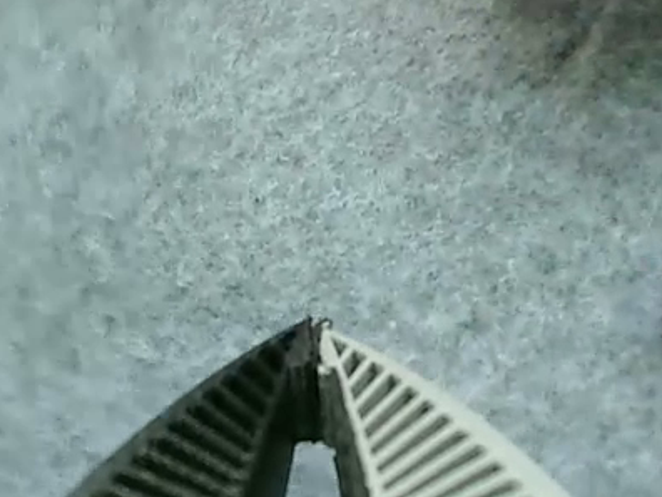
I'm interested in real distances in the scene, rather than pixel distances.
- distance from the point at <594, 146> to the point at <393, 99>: 4 centimetres.
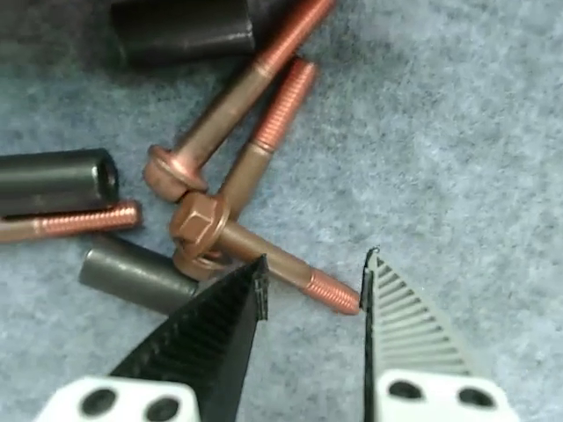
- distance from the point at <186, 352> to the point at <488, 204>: 11 centimetres.
